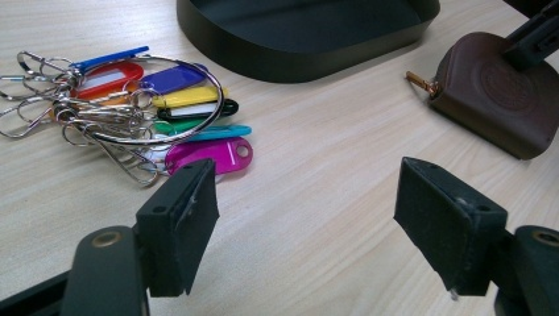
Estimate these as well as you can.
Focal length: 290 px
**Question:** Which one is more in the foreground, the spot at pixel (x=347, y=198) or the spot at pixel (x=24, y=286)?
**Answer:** The spot at pixel (x=24, y=286).

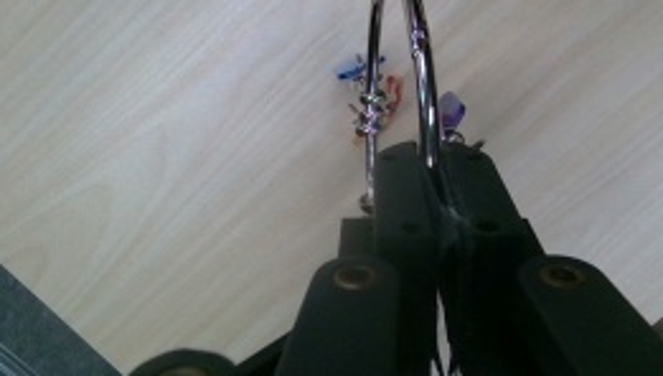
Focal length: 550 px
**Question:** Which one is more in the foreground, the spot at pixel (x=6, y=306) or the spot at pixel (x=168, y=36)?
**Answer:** The spot at pixel (x=168, y=36).

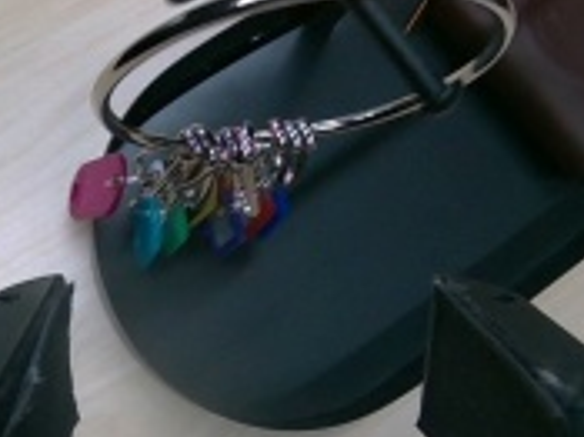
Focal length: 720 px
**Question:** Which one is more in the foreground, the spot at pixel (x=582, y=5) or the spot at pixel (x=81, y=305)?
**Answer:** The spot at pixel (x=81, y=305).

